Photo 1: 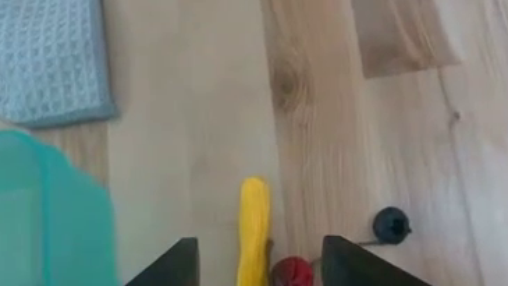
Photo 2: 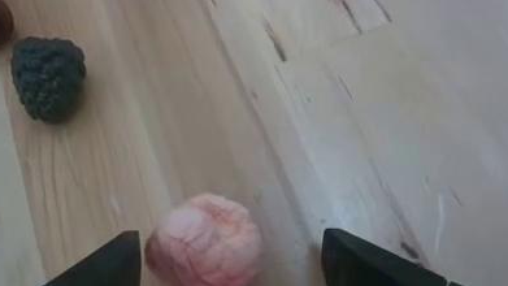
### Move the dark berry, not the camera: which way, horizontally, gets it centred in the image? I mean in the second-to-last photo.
left

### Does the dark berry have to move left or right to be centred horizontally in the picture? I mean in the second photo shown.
right

